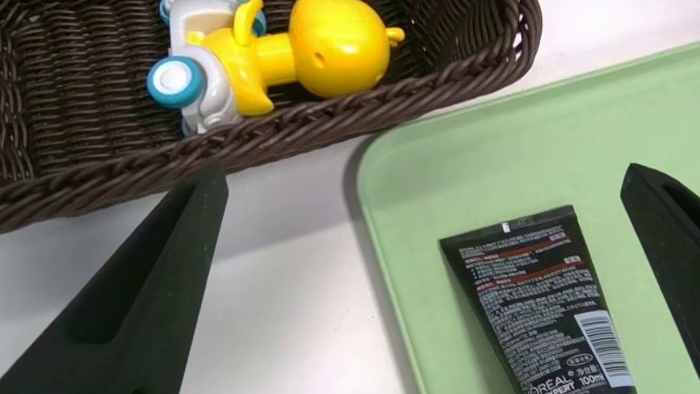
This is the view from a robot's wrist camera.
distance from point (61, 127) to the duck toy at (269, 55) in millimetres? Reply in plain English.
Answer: Point (61, 127) and the duck toy at (269, 55) sit about 134 millimetres from each other.
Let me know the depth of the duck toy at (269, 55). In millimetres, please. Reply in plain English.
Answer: From the viewpoint of this photo, the duck toy at (269, 55) is 276 millimetres away.
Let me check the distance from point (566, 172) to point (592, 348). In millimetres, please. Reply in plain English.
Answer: The segment joining point (566, 172) and point (592, 348) has a length of 108 millimetres.
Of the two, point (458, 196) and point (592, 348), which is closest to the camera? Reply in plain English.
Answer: Between point (458, 196) and point (592, 348), the lens is nearest to point (592, 348).
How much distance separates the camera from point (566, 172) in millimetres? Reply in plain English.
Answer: The range from the camera to point (566, 172) is 302 millimetres.
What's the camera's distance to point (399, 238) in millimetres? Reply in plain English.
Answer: The camera sees point (399, 238) at a depth of 295 millimetres.
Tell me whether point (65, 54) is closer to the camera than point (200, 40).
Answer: No.
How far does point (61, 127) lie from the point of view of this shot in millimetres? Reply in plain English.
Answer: Point (61, 127) sits 315 millimetres from the camera.
